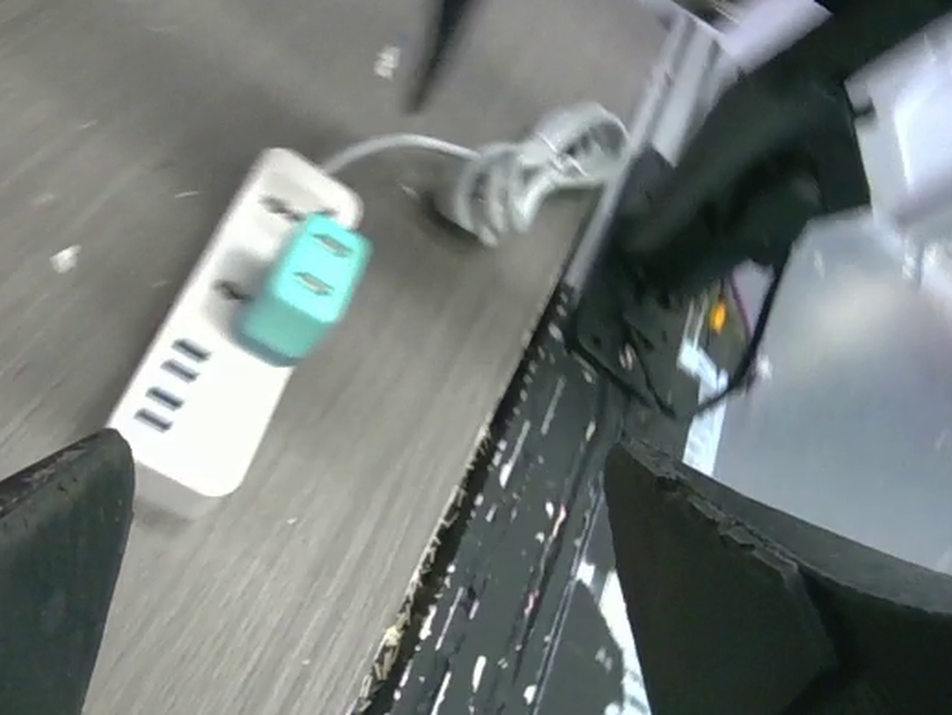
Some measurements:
[request] Looking at the image, are the gripper's fingertips to the left or to the right of the white power strip? Return JSON.
[reply] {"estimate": "right"}
[request] Along the image's horizontal axis, which side of the teal plug do the jaws fall on? Return JSON.
[reply] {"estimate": "right"}
